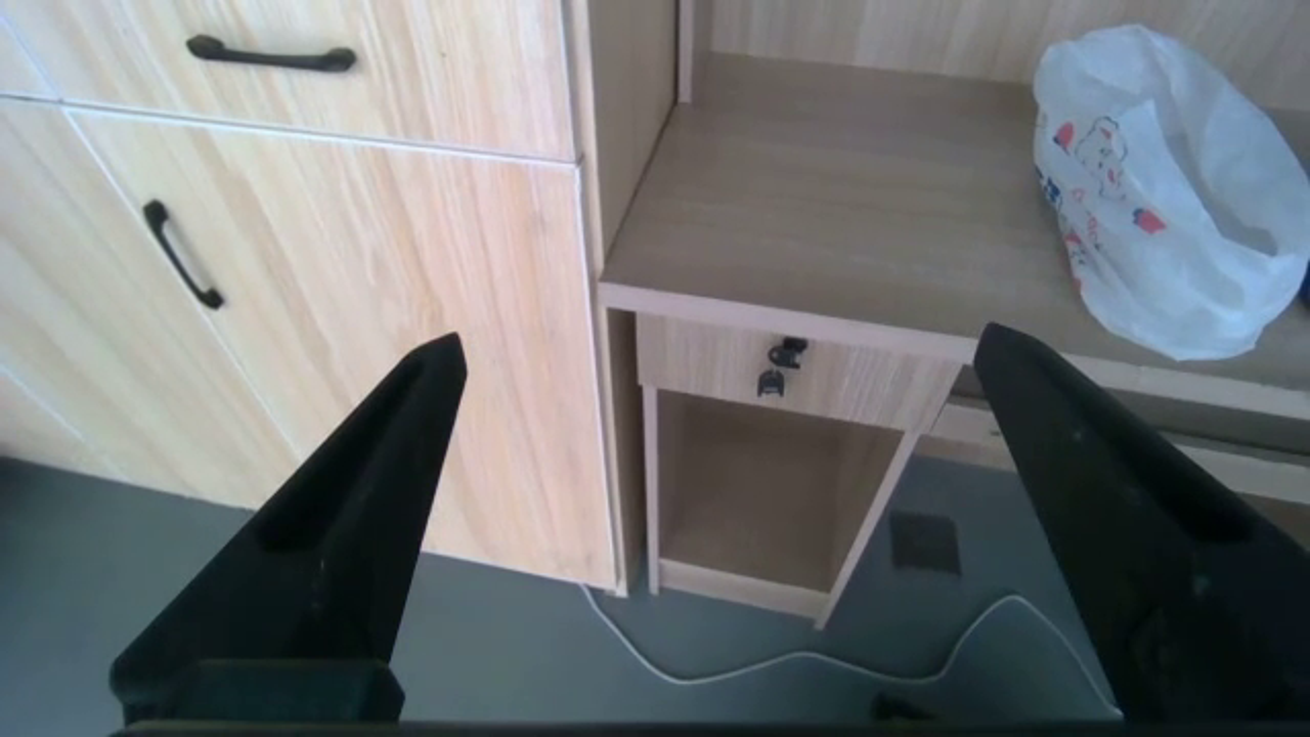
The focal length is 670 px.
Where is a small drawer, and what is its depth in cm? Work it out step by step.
Position in the image: (881, 387)
Opposite edges: (638, 350), (944, 397)
Span in pixels = √((944 - 638)² + (397 - 350)²) = 310 px
Real span ≈ 28.8 cm
Depth = focal length · real span / span in pixels = 670 · 28.8 / 310 = 62.2 cm
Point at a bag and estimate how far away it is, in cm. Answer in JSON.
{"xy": [1171, 175], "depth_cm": 48.7}
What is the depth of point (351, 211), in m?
0.593
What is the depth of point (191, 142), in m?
0.576
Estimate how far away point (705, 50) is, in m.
0.806
